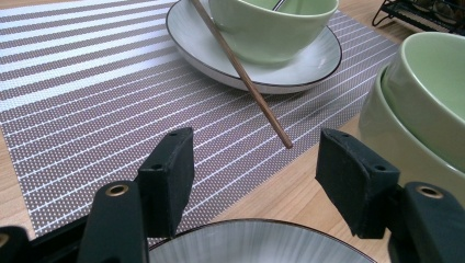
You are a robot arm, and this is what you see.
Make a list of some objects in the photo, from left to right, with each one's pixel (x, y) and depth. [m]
striped placemat: [89, 90], 0.197 m
white plate: [192, 37], 0.255 m
white plate: [240, 240], 0.113 m
light green bowl: [257, 33], 0.196 m
light green bowl: [380, 129], 0.150 m
light green bowl: [450, 128], 0.113 m

